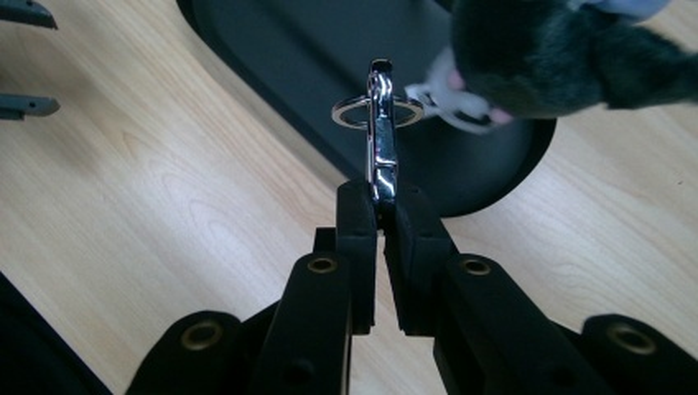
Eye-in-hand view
- estimated depth of point (x=17, y=198): 27.3 centimetres
- depth reading for point (x=359, y=176): 25.8 centimetres
- d(point (x=17, y=198), point (x=231, y=147)): 17.2 centimetres
- point (x=344, y=241) depth: 7.6 centimetres
- point (x=359, y=176) distance from point (x=211, y=119): 12.0 centimetres
